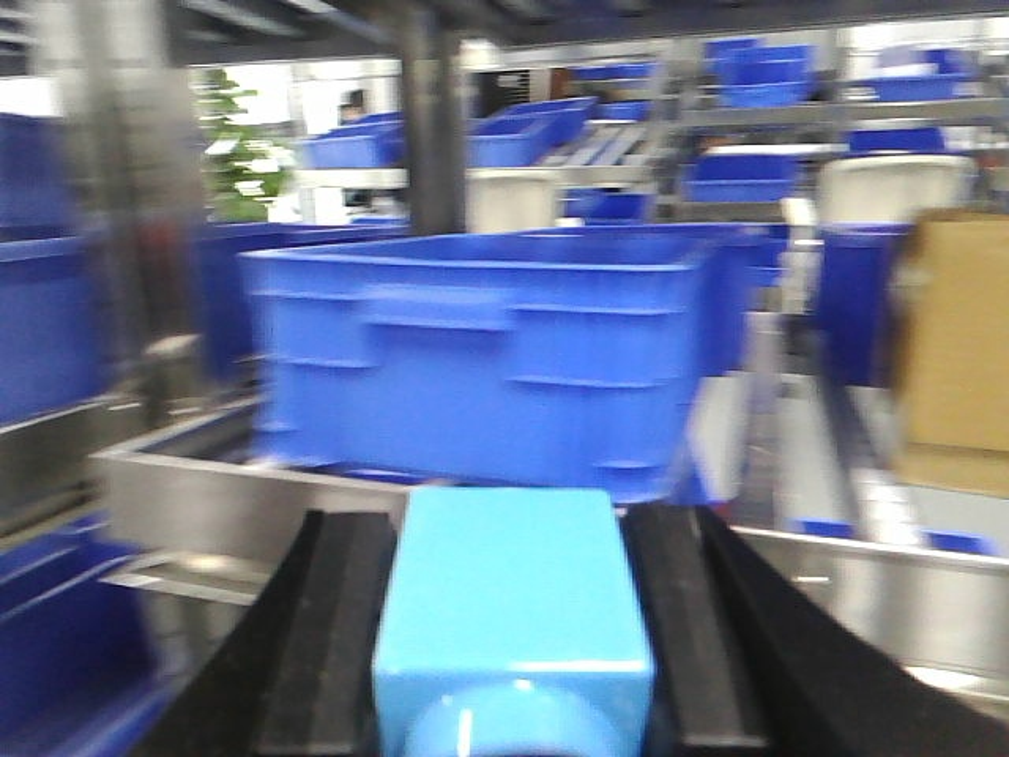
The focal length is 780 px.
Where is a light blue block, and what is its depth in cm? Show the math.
Position in the image: (513, 606)
Edge pixels: (380, 621), (644, 621)
Apparent span = 644 − 380 = 264 px
Real span ≈ 2.8 cm
Depth = focal length × real span ÷ apparent span = 780 × 2.8 ÷ 264 = 8.3 cm
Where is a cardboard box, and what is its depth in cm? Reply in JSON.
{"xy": [954, 339], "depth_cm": 50.4}
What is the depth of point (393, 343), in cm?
56.2
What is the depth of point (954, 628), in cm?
46.6
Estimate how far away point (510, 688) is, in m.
0.078
